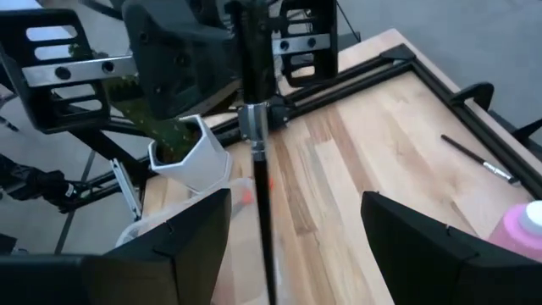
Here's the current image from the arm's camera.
Quick one: lateral offset from the jaws to the white cap (centimetres)? Answer in a sentence.
The off-center distance of the white cap from the gripper centerline is 23.2 centimeters to the right.
Give the distance from the end effector fingertips to the pink bottle. Report lengths in centimetres. Answer in a sentence.
The pink bottle sits 29.2 centimeters from the gripper's fingertips.
Tell me the up/down offset of the white cap relative to the end effector's line of sight in the wrist image. Report lengths in centimetres. Answer in a sentence.
In the eye-in-hand camera, the up/down gap between the gripper's aim and the white cap is 9.4 centimeters down.
